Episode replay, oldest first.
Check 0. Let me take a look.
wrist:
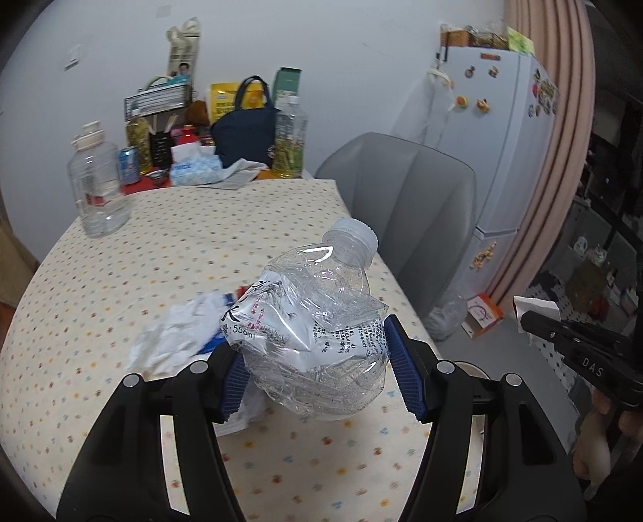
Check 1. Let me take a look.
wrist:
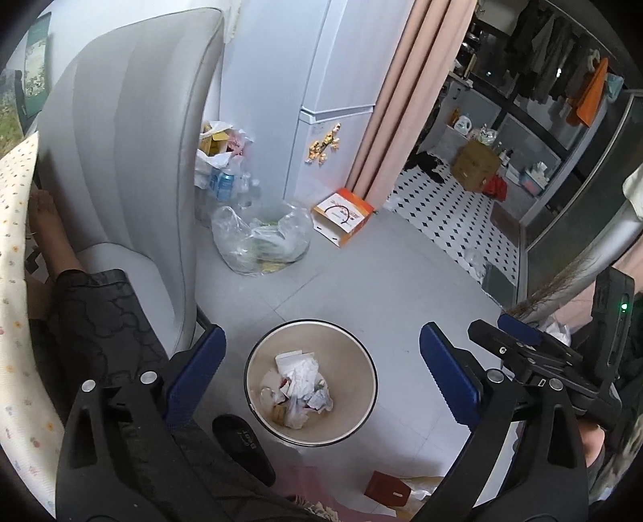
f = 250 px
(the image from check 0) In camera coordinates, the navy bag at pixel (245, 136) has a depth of 626 millimeters.
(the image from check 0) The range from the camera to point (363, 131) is 1066 millimeters.
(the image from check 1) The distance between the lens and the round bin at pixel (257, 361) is 427 millimeters.
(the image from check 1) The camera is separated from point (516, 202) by 2039 millimeters.
